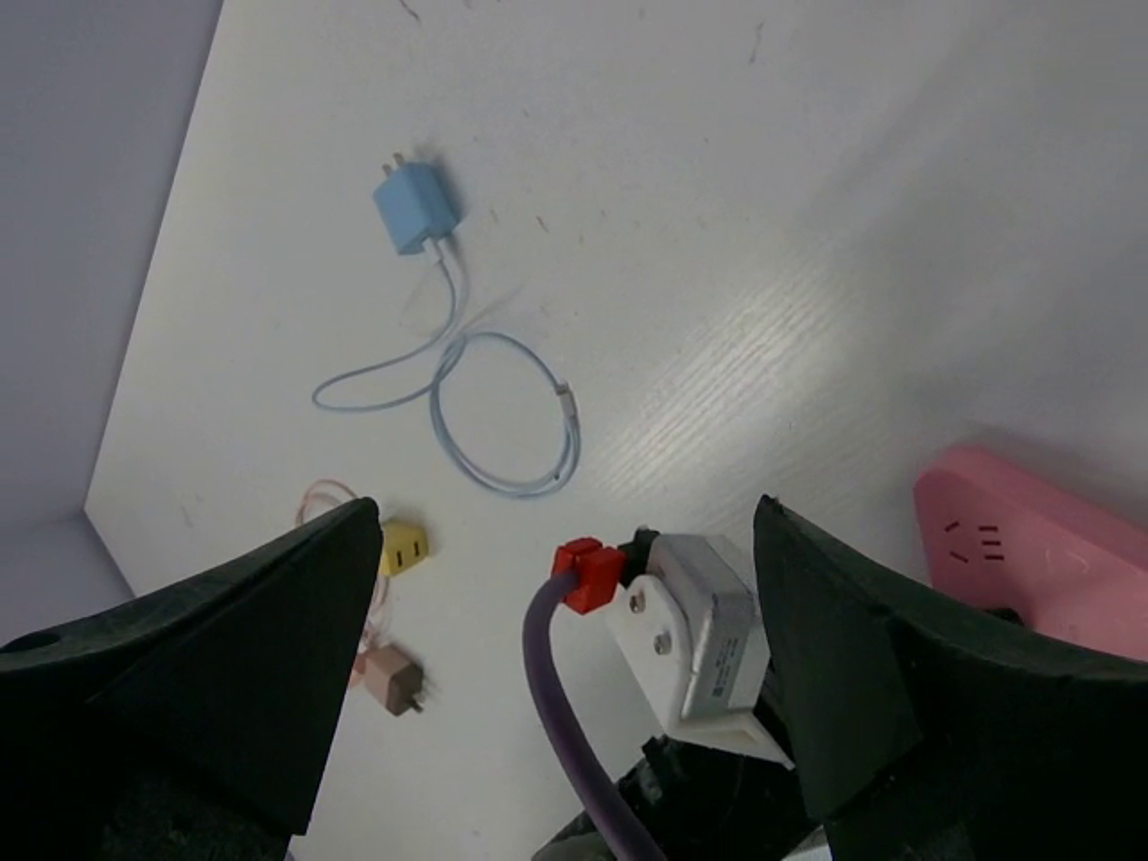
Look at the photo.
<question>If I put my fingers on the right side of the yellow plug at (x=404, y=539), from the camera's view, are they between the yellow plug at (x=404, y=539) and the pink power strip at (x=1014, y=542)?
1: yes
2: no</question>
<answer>1</answer>
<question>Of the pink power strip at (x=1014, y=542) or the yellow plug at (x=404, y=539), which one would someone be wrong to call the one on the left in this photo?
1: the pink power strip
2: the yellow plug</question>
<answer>1</answer>
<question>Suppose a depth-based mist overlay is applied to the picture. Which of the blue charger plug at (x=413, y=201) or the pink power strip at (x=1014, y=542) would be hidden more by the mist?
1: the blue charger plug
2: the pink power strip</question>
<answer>1</answer>
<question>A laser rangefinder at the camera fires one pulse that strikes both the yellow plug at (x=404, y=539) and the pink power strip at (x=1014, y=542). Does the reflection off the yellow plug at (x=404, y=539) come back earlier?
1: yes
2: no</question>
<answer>2</answer>
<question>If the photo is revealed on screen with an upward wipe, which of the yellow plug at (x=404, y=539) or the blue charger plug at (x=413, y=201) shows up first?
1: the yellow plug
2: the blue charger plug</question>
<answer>1</answer>
